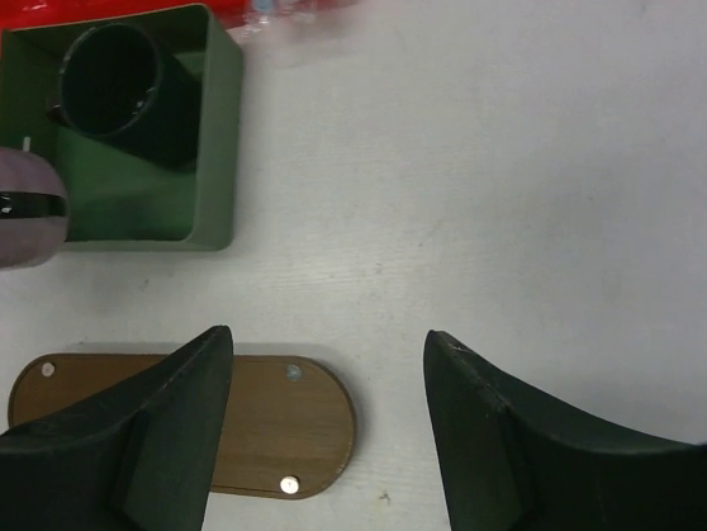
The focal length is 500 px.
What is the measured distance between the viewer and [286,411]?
35.2 centimetres

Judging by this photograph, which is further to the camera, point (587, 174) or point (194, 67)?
point (194, 67)

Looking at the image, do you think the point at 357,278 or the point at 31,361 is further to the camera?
the point at 31,361

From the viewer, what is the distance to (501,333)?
0.349 meters

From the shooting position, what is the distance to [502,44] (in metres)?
0.372

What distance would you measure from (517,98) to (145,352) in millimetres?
357

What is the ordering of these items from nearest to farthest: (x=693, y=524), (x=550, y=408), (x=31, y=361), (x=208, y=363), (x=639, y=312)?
(x=693, y=524) → (x=550, y=408) → (x=208, y=363) → (x=639, y=312) → (x=31, y=361)

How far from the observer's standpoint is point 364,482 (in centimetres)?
36.0

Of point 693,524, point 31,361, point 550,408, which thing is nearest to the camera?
point 693,524

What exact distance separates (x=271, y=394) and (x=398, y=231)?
0.152m

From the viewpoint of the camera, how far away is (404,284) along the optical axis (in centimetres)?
36.9

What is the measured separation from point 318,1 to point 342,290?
9.44 inches

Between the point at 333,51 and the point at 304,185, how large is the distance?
11.2 cm

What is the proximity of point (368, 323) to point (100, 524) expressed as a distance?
0.311m

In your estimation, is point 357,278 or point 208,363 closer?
point 208,363

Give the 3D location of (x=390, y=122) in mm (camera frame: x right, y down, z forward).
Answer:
(28, -110, 386)

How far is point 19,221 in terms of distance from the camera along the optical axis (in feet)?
0.954

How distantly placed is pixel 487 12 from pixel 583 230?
0.583ft

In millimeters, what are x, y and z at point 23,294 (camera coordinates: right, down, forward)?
(-311, 27, 455)

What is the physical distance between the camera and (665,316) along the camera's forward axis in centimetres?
32.6

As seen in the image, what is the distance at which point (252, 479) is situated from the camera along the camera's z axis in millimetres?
354

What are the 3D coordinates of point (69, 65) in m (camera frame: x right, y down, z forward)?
(-0.212, -0.149, 0.364)

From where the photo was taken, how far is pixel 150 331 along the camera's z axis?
0.417 metres
